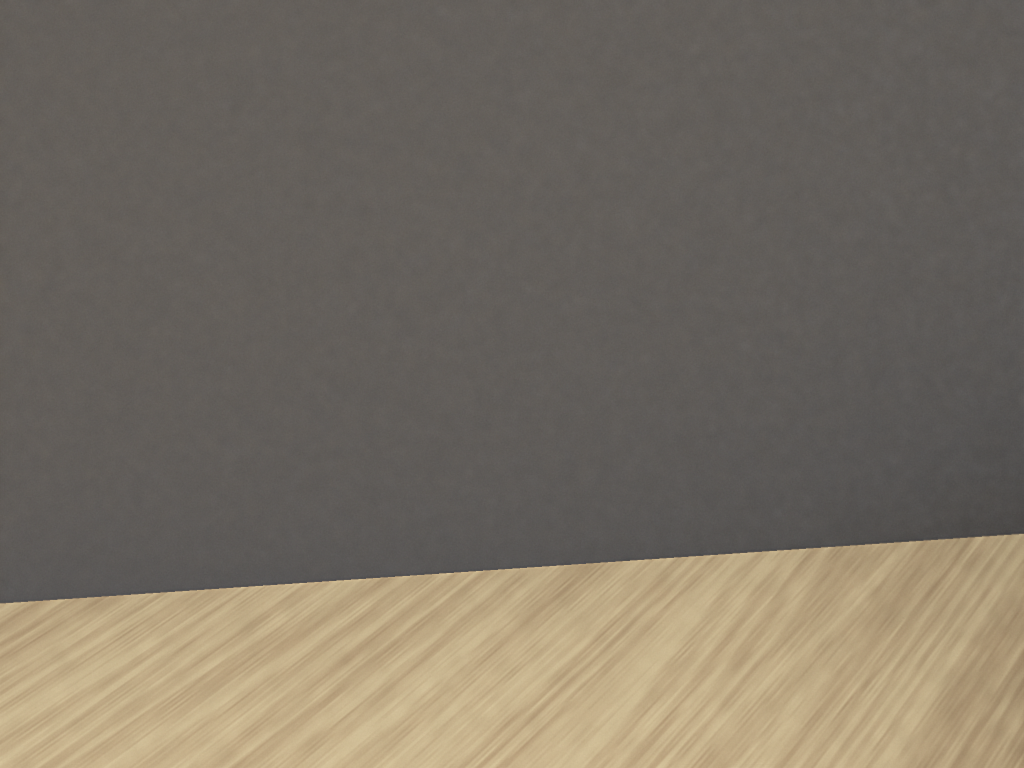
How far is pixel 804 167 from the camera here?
130 millimetres

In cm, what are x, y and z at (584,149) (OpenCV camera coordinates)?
(1.1, -3.4, 12.4)

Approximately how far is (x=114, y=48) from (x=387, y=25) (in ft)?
0.112

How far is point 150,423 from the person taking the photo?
0.158m

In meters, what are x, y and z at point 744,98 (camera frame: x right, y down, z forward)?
(0.033, -0.040, 0.121)

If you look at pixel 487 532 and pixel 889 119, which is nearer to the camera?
pixel 889 119

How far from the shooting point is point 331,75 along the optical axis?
112mm

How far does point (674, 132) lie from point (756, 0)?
2.0 centimetres

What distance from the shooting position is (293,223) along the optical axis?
12.9 centimetres

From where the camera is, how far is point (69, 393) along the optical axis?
15.0 centimetres

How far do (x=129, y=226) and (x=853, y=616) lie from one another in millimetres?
175

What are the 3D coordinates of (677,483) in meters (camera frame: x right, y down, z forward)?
(0.036, 0.022, 0.188)

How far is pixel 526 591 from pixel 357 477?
0.054 m

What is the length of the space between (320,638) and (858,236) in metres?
0.140

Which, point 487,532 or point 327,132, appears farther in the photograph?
point 487,532

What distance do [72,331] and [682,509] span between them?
0.130 m

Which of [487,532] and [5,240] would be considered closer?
[5,240]

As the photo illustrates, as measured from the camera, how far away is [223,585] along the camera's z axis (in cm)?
20.1

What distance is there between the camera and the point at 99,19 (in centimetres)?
10.4

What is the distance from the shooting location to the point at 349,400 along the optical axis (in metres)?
0.158

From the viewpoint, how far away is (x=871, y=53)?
117 mm
